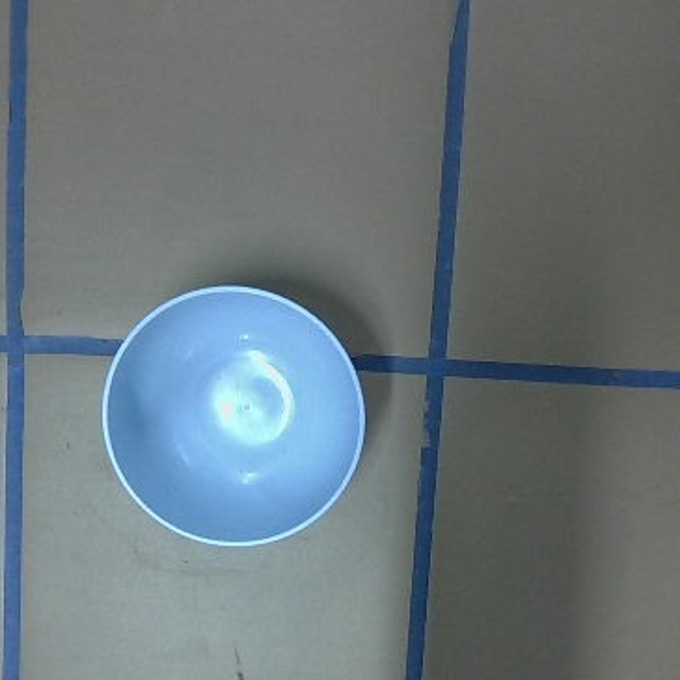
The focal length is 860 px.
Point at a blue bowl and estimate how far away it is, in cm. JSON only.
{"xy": [231, 405], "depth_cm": 49.3}
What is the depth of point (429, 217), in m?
0.479
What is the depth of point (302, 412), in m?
0.488
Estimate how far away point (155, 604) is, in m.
0.512
